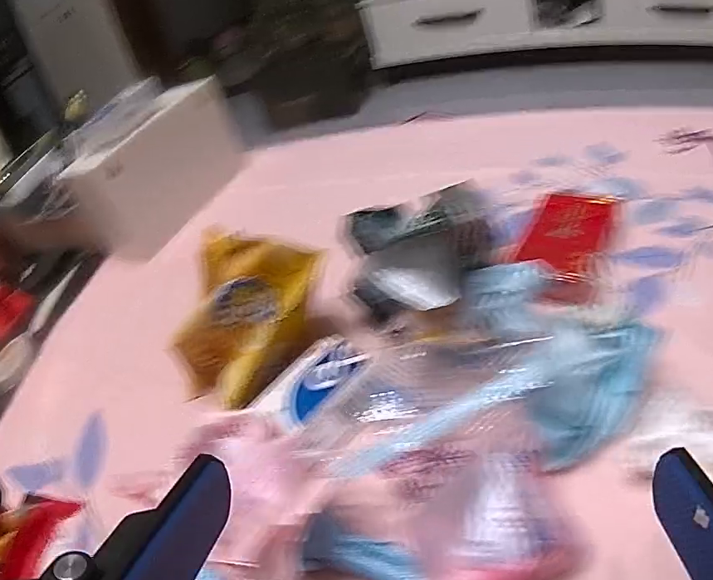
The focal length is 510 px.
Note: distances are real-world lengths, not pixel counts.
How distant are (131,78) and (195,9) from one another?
22.04 inches

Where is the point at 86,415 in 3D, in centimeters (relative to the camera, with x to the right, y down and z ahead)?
(-22.3, 9.6, 36.5)

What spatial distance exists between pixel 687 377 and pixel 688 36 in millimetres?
1726

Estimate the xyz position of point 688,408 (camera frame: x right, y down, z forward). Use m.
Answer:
(0.139, 0.050, 0.179)

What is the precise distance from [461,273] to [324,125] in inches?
65.23

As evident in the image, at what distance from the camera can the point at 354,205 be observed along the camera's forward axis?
1.479 ft

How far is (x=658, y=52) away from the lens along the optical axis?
145.7 centimetres

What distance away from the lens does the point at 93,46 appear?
245.2cm

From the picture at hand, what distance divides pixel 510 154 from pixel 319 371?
27.5 centimetres

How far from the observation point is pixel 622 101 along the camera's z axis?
1.300 m

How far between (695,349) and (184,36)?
326.1 cm

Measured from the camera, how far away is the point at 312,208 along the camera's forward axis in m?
0.470

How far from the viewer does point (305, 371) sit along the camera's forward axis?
293 mm

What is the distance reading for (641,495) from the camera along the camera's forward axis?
0.635ft

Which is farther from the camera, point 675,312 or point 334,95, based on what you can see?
point 334,95

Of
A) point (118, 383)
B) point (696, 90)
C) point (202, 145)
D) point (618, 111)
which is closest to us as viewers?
point (118, 383)

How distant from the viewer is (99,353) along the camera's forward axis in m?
0.420

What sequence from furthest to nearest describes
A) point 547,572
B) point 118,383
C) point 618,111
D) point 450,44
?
point 450,44, point 618,111, point 118,383, point 547,572

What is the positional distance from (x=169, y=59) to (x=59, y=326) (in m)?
2.796

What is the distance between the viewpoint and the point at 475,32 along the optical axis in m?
1.610

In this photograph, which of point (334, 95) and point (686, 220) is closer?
point (686, 220)

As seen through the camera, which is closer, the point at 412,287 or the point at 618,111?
the point at 412,287

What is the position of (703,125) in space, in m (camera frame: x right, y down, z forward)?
(0.326, -0.165, 0.391)
